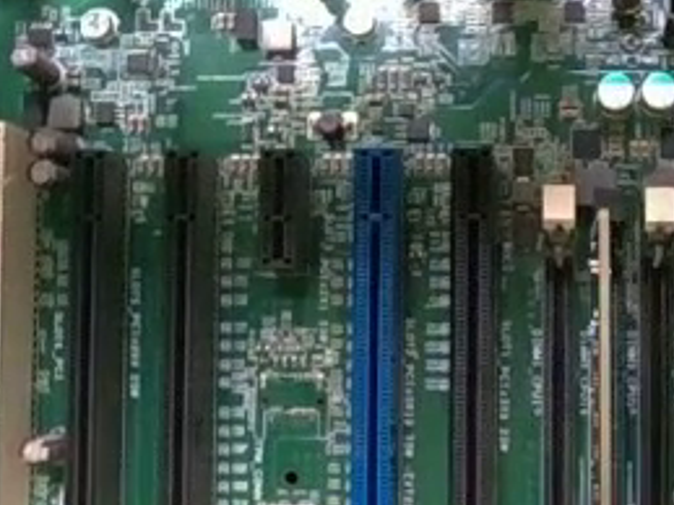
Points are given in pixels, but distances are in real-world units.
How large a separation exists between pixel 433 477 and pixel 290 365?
3.9 centimetres

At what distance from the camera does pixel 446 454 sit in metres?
0.217

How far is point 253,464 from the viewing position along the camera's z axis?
226 millimetres

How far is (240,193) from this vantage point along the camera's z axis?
0.234 meters

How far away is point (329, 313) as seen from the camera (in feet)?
0.744

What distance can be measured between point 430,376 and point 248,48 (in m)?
0.083

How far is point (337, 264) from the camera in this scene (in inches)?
8.97

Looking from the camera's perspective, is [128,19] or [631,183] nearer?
[631,183]

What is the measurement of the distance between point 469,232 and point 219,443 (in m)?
0.072

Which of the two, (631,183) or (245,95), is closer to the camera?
(631,183)

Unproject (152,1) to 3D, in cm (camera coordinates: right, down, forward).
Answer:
(-4.0, -5.5, 24.4)

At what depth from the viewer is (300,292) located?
0.229 metres

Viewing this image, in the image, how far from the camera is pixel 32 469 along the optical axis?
0.771ft

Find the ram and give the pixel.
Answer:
[602, 454]

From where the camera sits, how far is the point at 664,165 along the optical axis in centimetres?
21.5

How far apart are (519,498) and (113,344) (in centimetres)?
9.4

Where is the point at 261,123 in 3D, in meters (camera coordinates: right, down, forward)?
(-0.016, -0.028, 0.235)

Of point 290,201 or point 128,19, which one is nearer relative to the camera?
point 290,201
